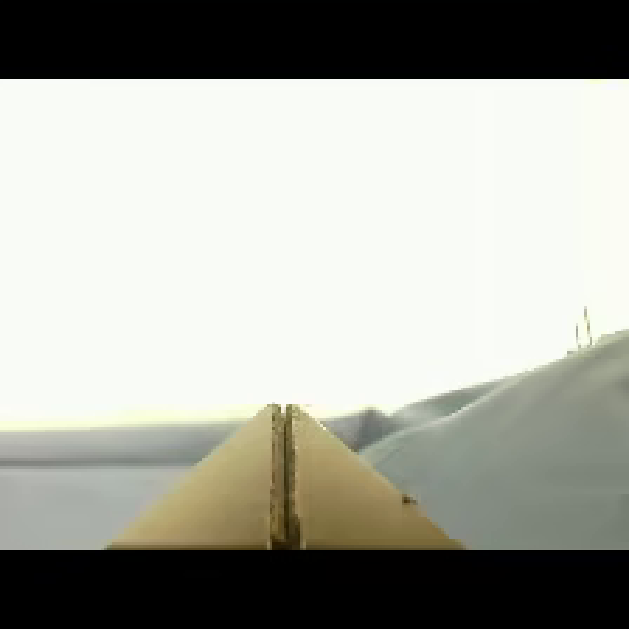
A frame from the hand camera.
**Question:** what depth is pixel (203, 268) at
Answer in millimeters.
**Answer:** That's 442 mm.

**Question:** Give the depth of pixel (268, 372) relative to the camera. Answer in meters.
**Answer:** 0.473 m or so.

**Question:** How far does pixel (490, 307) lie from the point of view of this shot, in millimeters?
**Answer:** The camera is 708 mm from pixel (490, 307).

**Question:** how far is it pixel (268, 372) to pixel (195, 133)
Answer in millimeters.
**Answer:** Around 168 mm.

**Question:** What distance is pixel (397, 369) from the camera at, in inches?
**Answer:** I'd estimate 22.8 in.

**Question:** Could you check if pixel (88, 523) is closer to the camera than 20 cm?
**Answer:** No.

